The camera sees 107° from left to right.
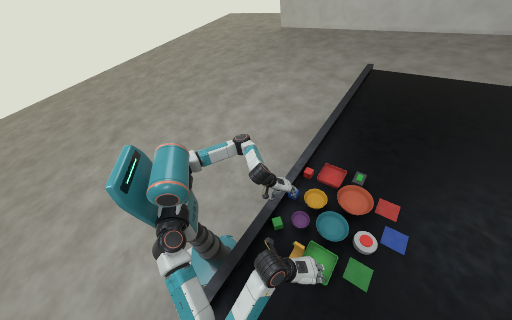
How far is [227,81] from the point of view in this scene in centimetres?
405.3

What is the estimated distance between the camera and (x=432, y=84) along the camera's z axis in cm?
169.1

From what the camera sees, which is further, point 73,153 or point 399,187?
point 73,153

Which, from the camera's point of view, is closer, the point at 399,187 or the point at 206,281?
the point at 399,187

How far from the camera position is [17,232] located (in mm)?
2255

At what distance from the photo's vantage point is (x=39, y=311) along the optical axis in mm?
1663

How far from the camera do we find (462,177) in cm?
108.7

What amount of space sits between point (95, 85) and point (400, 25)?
7618 millimetres

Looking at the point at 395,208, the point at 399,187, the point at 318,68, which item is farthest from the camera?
the point at 318,68

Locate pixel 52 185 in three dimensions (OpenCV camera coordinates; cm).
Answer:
(-286.9, 35.9, 270.6)

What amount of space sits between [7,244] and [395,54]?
6.505m

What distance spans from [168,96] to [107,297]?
3.471 m

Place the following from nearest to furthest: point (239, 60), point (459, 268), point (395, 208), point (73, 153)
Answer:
point (459, 268)
point (395, 208)
point (73, 153)
point (239, 60)

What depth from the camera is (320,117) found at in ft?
9.286

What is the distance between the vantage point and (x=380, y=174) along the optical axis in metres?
1.176

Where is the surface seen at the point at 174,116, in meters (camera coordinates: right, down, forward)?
(-1.462, -0.780, 3.442)

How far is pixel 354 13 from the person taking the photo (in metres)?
4.736

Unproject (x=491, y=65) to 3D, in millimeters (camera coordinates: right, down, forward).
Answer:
(3756, -1507, 3061)

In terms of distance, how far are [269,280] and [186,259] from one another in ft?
1.110

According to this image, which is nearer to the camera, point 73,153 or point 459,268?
point 459,268

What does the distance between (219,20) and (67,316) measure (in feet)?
30.543

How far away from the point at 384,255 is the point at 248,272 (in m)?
0.643

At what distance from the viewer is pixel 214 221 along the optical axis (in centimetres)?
198.0
